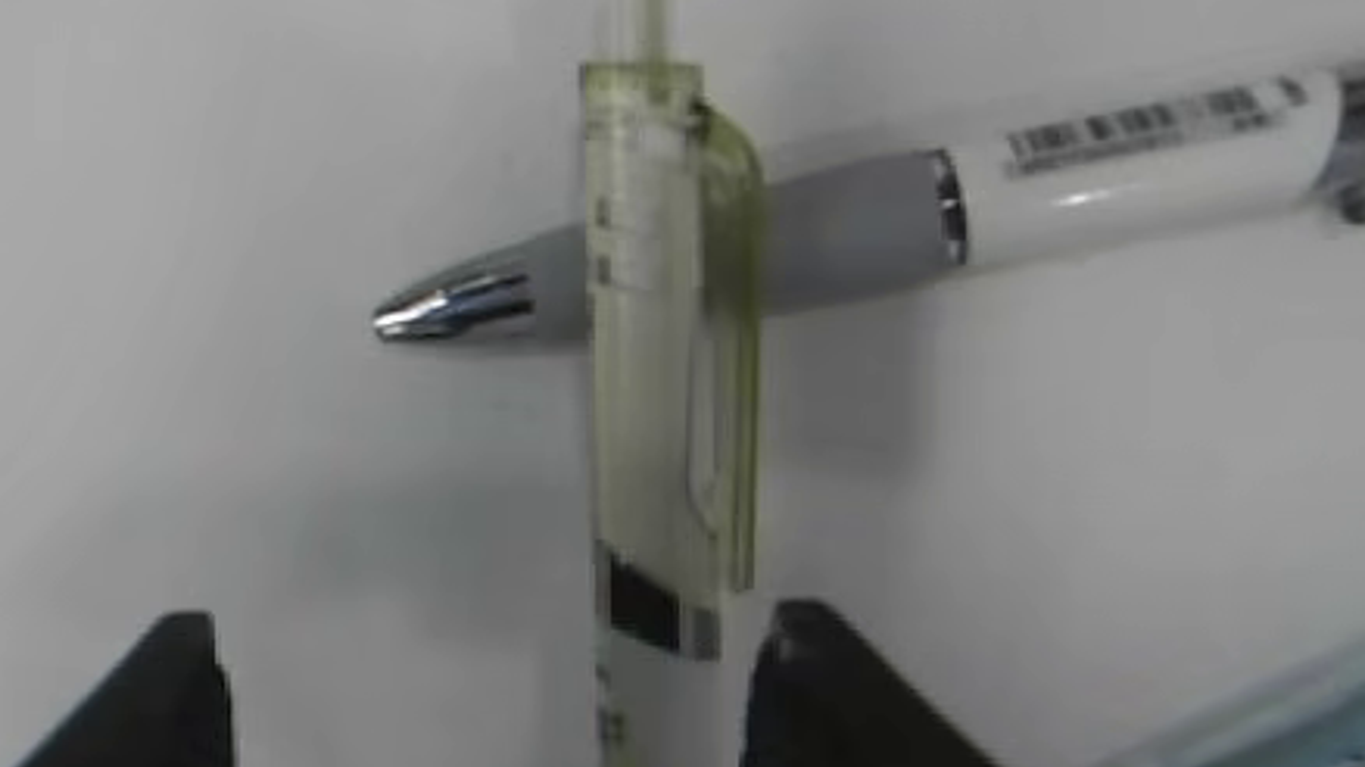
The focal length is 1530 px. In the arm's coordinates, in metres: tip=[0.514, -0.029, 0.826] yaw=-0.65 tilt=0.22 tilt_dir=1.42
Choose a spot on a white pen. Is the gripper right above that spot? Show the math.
White pen: pixel (1051, 169)
Going straight down, the gripper lands at: (509, 493)
Gap right in the picture: about 0.050 m
Gap up in the picture: about 0.035 m
Picture right, in the arm's axes = (cos(yaw), sin(yaw)) = (cos(-0.65), sin(-0.65)) = (0.796, -0.605)
Picture up, in the arm's axes = (-sin(yaw), cos(yaw)) = (0.605, 0.796)
Move = gap right * picture right + gap up * picture up = 0.050 * (0.796, -0.605) + 0.035 * (0.605, 0.796) = (0.061, -0.002) m
Target = tip + move = (0.514, -0.029) + (0.061, -0.002) = (0.575, -0.031) m
Distance to move = sqrt(0.061^2 + (-0.002)^2) = 0.061 m
Lined up (within 0.02 m)? 0.061 >= 0.02, so no
